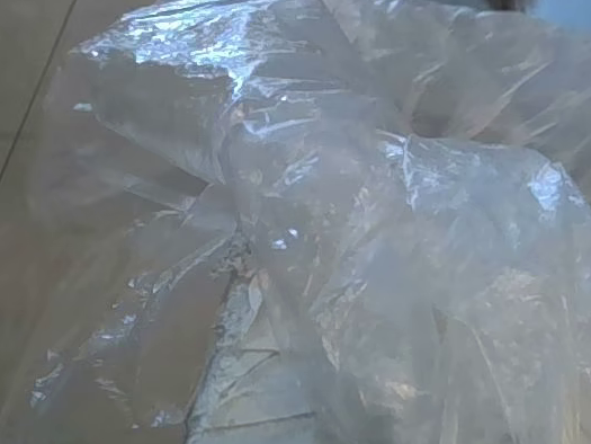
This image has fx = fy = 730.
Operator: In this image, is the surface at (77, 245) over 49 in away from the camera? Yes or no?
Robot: No
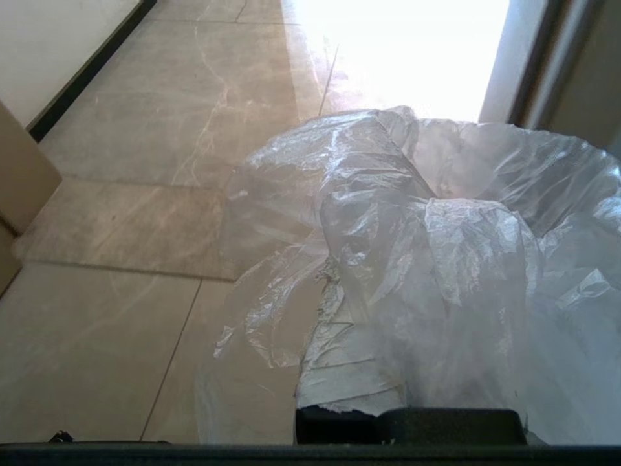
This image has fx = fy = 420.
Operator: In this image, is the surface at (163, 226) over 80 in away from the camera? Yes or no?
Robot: No
